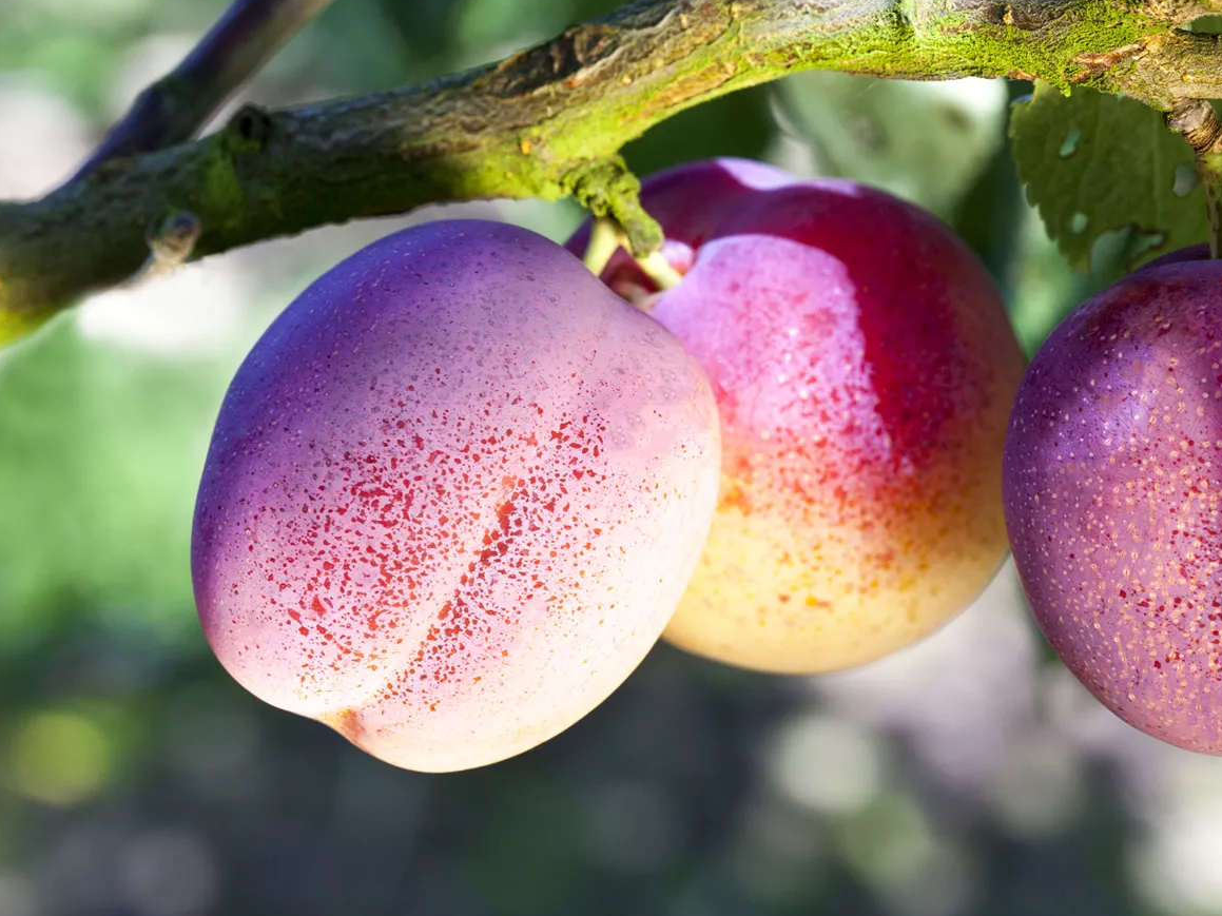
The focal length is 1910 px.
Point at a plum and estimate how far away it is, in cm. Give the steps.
Pixel: (451, 494)
Edges: (301, 714), (601, 286)
Size in pixels = √((601 - 301)² + (714 - 286)²) = 523 px
Real size ≈ 4.7 cm
Depth = focal length · real size / size in pixels = 1910 · 4.7 / 523 = 17.2 cm
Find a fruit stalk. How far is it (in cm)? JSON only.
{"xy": [1208, 163], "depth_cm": 16.7}
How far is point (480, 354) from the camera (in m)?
0.171
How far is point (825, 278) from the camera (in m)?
0.199
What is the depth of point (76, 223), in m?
0.199
